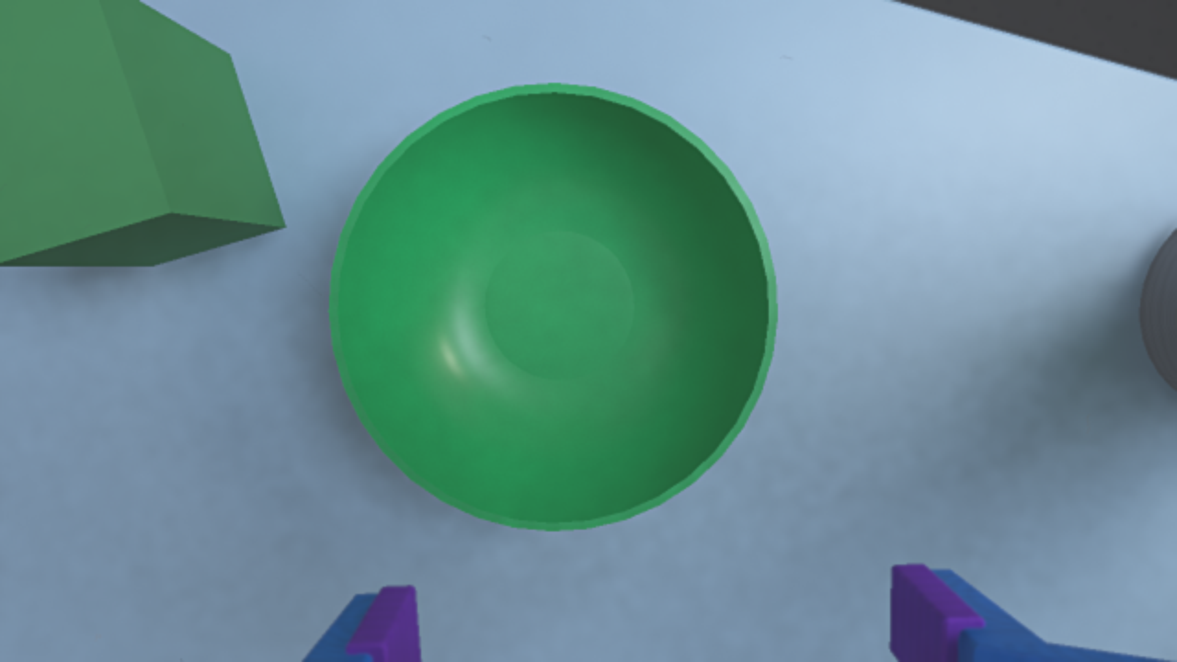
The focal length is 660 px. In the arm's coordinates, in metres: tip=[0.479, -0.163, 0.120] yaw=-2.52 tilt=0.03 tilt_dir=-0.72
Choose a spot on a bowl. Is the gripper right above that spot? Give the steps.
Bowl: pixel (552, 308)
Spot straight below the gripper: (620, 433)
Offset right in the picture ≈ -0.026 m
Offset up in the picture ≈ 0.050 m
Picture right, in the arm's axes = (cos(yaw), sin(yaw)) = (cos(-2.52), sin(-2.52)) = (-0.813, -0.582)
Picture up, in the arm's axes = (-sin(yaw), cos(yaw)) = (0.582, -0.813)
Move = offset right * picture right + offset up * picture up = -0.026 * (-0.813, -0.582) + 0.050 * (0.582, -0.813) = (0.050, -0.026) m
New position = tip + move = (0.479, -0.163) + (0.050, -0.026) = (0.529, -0.189) m
Distance to move = sqrt(0.050^2 + (-0.026)^2) = 0.056 m
Lined up (within 0.02 m)? 0.056 >= 0.02, so no
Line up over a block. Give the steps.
Block: pixel (122, 138)
Spot straight below the gripper: (620, 433)
Offset right in the picture ≈ -0.144 m
Offset up in the picture ≈ 0.108 m
Picture right, in the arm's axes = (cos(yaw), sin(yaw)) = (cos(-2.52), sin(-2.52)) = (-0.813, -0.582)
Picture up, in the arm's axes = (-sin(yaw), cos(yaw)) = (0.582, -0.813)
Move = offset right * picture right + offset up * picture up = -0.144 * (-0.813, -0.582) + 0.108 * (0.582, -0.813) = (0.180, -0.004) m
New position = tip + move = (0.479, -0.163) + (0.180, -0.004) = (0.659, -0.167) m
Distance to move = sqrt(0.180^2 + (-0.004)^2) = 0.180 m
Lined up to begin with (within 0.02 m)? 0.180 >= 0.02, so no
